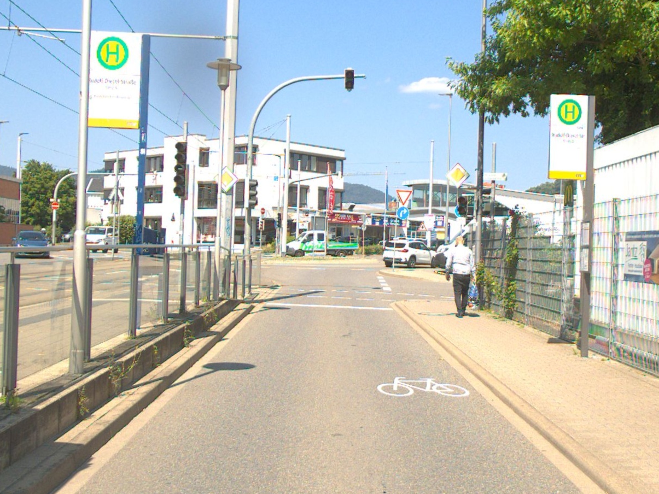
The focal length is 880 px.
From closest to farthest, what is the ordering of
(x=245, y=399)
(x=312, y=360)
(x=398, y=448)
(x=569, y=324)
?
(x=398, y=448)
(x=245, y=399)
(x=312, y=360)
(x=569, y=324)

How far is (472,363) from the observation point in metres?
11.2

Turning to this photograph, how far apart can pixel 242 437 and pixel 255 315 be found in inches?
443

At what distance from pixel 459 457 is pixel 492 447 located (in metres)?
0.43

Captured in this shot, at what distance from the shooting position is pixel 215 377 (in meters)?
10.1

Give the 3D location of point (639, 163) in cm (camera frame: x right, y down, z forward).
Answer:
(443, -114, 1248)

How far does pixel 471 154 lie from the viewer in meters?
20.7

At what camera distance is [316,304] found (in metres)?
22.0

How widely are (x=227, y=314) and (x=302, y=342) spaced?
3.28m

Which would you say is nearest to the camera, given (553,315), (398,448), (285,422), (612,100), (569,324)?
(398,448)

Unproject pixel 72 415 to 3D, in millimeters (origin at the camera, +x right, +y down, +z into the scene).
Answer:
(-1981, 1237, 6874)

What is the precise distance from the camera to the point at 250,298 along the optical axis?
22617 mm

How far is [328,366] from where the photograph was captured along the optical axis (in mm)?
11144

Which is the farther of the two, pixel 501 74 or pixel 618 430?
pixel 501 74

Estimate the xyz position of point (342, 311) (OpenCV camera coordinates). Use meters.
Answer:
(0.29, 1.39, 20.14)

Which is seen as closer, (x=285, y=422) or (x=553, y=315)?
(x=285, y=422)

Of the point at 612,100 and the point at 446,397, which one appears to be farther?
the point at 612,100

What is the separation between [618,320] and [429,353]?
8.76 ft

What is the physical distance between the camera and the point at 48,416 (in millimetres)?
6252

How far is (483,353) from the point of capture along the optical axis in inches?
473

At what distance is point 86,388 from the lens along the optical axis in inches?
281

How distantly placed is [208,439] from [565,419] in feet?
9.92

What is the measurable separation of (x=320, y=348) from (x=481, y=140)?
30.6 ft
